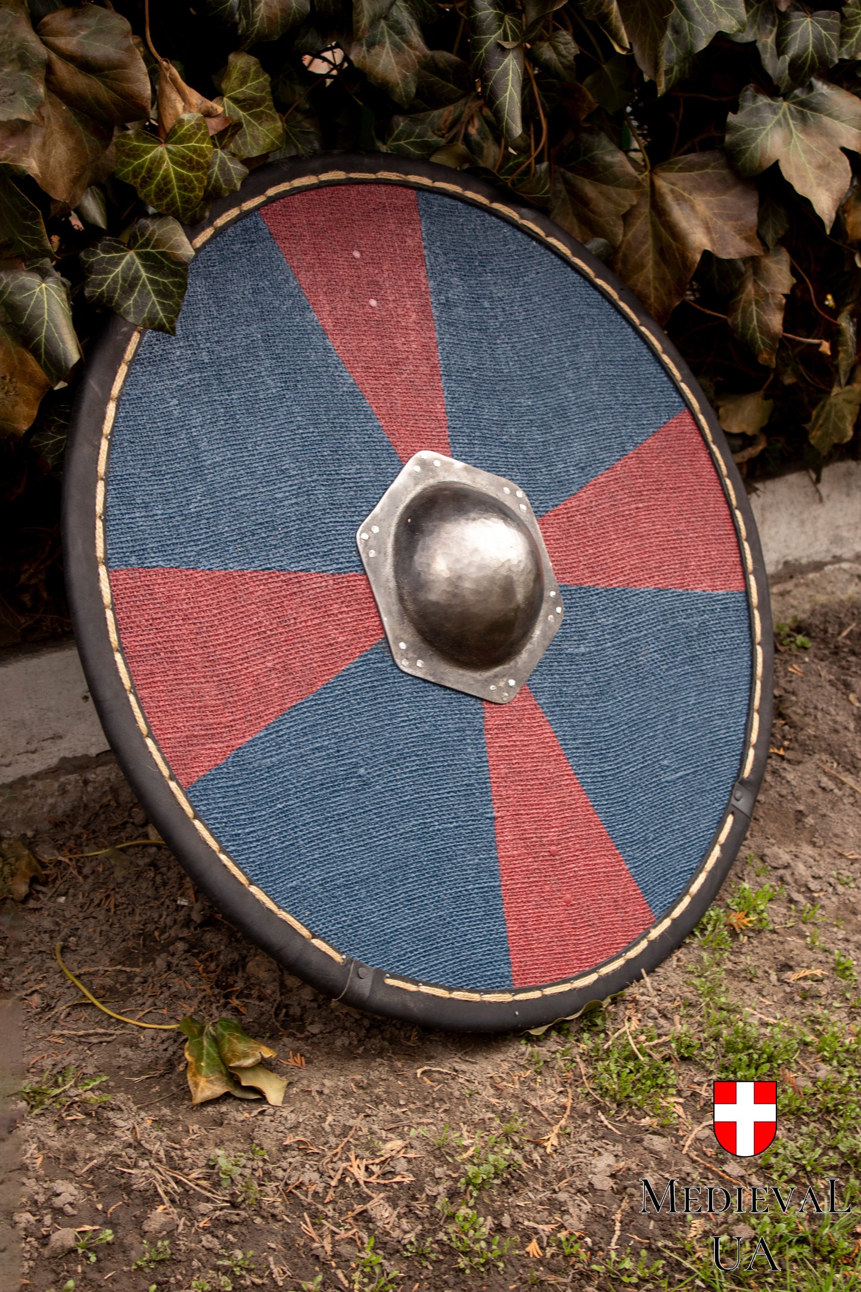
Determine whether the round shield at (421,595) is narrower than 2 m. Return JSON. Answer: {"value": true}
